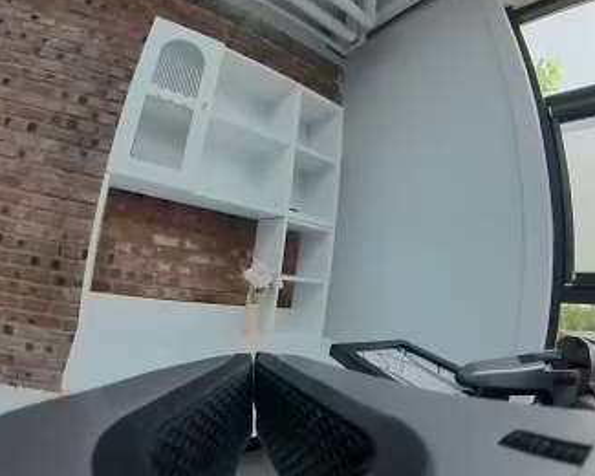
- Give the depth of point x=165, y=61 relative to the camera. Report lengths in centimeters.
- 83.1 centimeters.
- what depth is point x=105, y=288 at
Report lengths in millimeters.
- 982 millimeters.
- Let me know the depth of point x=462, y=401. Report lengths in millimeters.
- 70 millimeters.
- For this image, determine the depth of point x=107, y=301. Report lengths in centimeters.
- 92.2 centimeters.
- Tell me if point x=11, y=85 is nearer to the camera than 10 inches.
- Nope.
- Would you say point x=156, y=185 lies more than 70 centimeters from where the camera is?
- Yep.
